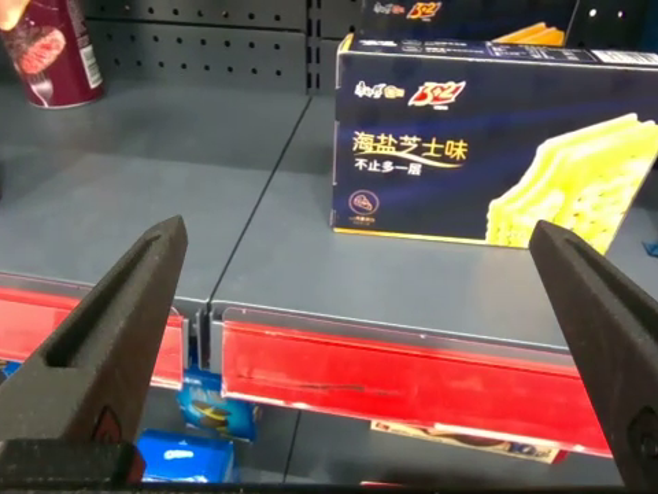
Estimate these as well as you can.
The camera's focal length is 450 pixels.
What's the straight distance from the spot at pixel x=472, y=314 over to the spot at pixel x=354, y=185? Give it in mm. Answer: 91
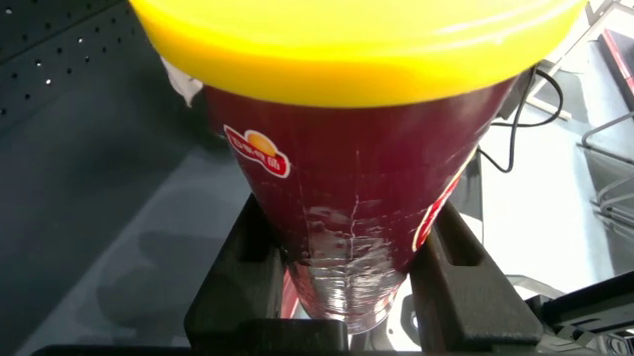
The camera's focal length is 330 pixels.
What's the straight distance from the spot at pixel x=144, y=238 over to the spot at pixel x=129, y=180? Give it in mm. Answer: 64
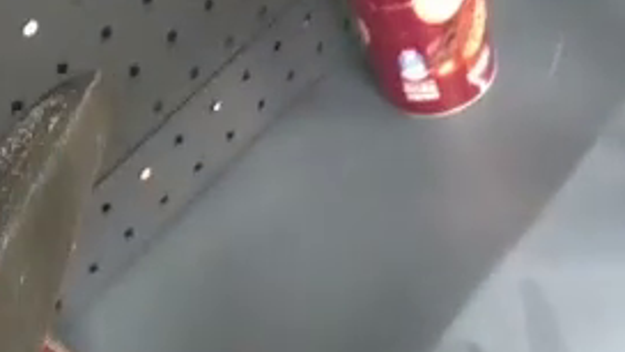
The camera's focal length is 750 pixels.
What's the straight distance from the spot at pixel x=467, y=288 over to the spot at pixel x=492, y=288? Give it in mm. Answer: 11
